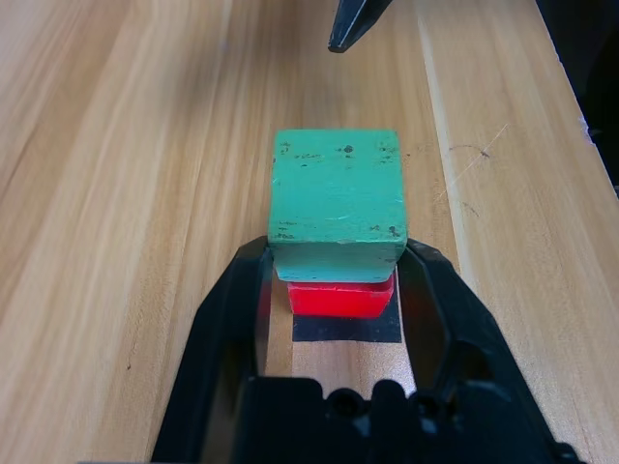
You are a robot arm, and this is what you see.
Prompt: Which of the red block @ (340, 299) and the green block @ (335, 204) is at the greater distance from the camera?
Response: Looks like the red block.

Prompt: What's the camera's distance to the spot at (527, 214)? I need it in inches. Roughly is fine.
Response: Close to 8 in.

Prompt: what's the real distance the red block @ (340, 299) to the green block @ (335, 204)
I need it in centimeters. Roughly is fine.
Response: About 5 cm.

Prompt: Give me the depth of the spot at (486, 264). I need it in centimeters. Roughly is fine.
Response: It's 19 cm away.

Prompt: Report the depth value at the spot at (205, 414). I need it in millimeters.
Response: Looks like 61 mm.

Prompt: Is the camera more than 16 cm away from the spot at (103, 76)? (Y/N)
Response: Y

